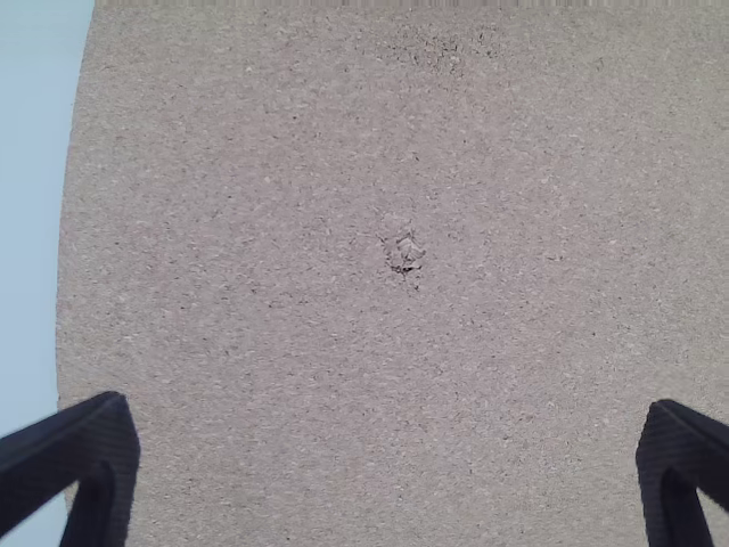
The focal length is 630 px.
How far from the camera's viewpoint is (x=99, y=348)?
192 mm

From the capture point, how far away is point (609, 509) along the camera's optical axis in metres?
0.214

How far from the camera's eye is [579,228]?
0.211m

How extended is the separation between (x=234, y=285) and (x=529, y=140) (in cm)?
11.0

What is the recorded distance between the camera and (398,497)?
0.204 meters

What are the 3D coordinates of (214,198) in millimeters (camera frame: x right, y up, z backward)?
(-58, 28, -196)

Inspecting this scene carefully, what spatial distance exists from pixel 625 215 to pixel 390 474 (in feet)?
0.405

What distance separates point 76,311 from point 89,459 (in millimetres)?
131

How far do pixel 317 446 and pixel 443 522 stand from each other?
0.173ft

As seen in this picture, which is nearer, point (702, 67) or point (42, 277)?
point (42, 277)

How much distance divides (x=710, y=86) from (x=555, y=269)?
10.9 cm

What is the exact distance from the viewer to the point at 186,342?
0.195 meters

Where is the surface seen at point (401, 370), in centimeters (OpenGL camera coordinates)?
(0.3, -2.8, -20.4)

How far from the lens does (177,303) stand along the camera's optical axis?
0.195m

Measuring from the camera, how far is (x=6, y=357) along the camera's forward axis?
7.38 inches

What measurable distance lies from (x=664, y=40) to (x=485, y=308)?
0.439 ft

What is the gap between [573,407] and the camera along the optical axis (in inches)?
8.34

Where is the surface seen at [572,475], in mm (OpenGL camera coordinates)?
(66, -70, -212)

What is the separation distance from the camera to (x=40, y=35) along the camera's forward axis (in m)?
0.186
